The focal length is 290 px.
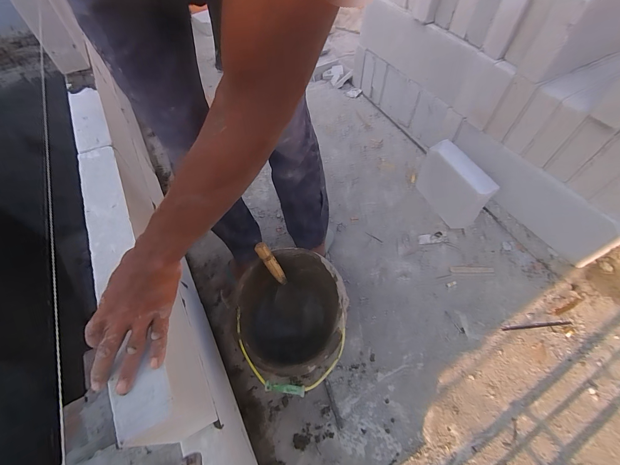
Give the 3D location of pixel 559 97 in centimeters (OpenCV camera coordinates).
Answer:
(72.1, -39.0, 83.2)

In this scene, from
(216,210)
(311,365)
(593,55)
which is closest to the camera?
(216,210)

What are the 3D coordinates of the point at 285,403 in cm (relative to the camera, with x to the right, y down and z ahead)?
(-6.3, 43.5, 73.2)

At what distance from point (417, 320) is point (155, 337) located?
0.69 m

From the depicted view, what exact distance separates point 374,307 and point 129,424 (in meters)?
0.66

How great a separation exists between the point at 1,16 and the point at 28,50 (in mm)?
180

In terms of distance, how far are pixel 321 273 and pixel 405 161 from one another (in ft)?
2.30

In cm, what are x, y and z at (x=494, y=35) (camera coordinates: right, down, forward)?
(55.4, -59.3, 86.5)

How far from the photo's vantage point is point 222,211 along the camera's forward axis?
31.7cm

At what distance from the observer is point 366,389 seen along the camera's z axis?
0.74 metres

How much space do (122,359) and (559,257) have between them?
1.19 m

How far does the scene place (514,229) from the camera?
1.02m

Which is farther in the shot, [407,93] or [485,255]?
[407,93]

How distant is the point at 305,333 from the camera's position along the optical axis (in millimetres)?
818

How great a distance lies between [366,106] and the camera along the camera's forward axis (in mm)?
1420

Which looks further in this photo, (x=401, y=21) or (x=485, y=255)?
(x=401, y=21)

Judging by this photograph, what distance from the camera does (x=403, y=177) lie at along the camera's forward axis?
3.771 feet

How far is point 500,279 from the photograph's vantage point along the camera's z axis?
2.918ft

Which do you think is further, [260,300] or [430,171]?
[430,171]

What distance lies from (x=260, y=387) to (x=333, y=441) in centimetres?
22.0

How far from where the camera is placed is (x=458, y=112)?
3.452 ft

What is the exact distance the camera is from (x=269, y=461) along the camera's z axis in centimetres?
66.5

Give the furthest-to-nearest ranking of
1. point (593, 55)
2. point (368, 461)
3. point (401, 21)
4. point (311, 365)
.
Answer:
point (401, 21) → point (593, 55) → point (368, 461) → point (311, 365)
